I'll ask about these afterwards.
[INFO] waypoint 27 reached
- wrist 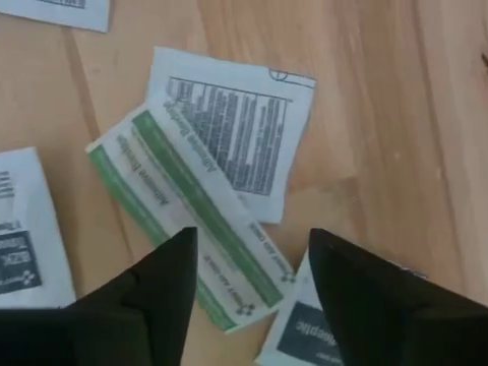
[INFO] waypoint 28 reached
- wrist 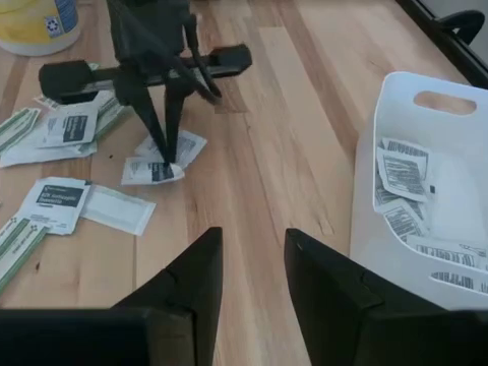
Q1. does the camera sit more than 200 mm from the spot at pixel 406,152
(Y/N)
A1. Y

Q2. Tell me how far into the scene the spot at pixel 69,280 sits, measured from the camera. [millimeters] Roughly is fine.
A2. 246

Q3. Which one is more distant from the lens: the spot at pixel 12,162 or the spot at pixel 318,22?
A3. spot at pixel 318,22

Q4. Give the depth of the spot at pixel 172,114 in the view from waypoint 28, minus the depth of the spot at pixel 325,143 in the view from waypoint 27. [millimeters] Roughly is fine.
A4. 181

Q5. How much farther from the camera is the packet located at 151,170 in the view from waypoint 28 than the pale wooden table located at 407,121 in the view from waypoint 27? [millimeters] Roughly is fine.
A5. 194

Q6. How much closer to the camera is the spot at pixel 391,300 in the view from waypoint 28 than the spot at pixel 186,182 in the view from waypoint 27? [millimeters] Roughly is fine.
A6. 50

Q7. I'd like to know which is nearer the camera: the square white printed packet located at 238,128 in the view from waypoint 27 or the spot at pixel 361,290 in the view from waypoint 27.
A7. spot at pixel 361,290 in the view from waypoint 27

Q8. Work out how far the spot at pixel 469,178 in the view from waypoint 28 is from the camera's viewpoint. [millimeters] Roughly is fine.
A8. 350

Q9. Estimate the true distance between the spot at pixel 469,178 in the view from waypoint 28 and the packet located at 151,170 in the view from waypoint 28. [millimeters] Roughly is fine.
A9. 323

